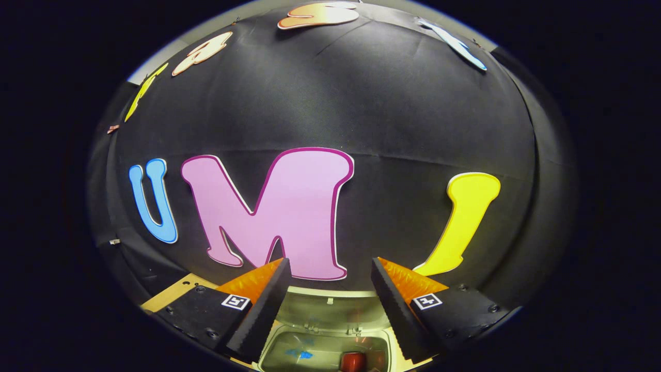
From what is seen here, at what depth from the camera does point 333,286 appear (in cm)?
32.8

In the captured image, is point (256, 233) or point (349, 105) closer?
point (349, 105)

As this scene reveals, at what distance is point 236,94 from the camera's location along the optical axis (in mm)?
211

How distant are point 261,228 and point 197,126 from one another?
0.889 ft

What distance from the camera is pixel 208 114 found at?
0.22m

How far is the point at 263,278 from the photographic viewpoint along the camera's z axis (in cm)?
10.0

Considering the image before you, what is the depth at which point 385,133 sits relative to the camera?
8.68 inches

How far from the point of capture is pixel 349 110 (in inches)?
8.45

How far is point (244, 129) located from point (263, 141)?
0.152 feet

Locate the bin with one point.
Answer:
(326, 347)

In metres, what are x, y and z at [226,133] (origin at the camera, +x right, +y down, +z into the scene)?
(-0.181, -0.115, 0.231)

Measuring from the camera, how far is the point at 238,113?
0.726 ft

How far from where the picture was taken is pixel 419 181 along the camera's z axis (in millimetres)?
238

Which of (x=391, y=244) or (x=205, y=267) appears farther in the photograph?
(x=205, y=267)

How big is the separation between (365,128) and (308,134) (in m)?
0.08

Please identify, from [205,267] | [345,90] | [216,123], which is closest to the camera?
[345,90]

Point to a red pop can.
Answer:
(353,361)

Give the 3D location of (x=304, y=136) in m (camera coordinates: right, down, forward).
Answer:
(-0.038, -0.093, 0.229)

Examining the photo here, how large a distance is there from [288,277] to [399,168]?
0.22 m
